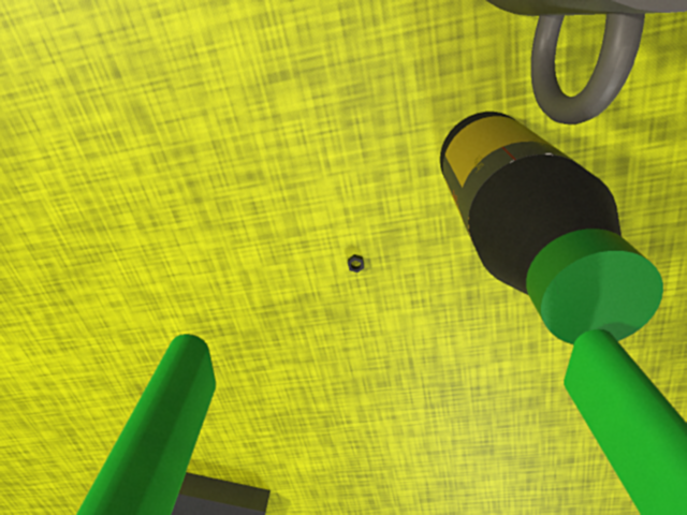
For the block located at (219, 497) and the bottle located at (547, 229), which is farther from the camera?
the block
For the nut located at (353, 267) and the spot at (632, 31), which is farther from the camera?
the nut located at (353, 267)
For the spot at (154, 341) and the spot at (531, 275), which is farther from the camera?
the spot at (154, 341)
For the spot at (329, 351) and the spot at (551, 117), which is farther from the camera?
the spot at (329, 351)
For the spot at (23, 83) and the spot at (61, 326), which is farther from the camera?
the spot at (61, 326)
